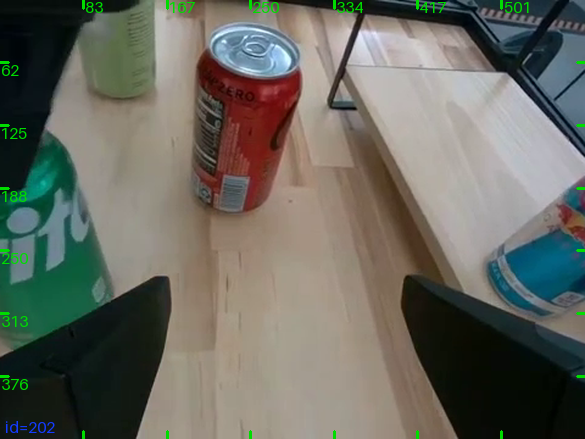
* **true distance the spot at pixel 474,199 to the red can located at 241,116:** 7 inches
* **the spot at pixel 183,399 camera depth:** 9 inches
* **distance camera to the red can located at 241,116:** 9 inches
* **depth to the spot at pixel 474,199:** 12 inches
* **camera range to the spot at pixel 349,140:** 15 inches
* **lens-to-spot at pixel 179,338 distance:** 9 inches
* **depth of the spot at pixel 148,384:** 3 inches
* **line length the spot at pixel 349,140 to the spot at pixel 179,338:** 10 inches
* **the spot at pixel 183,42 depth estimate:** 17 inches
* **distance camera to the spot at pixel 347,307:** 11 inches
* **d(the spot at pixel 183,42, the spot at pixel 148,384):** 17 inches
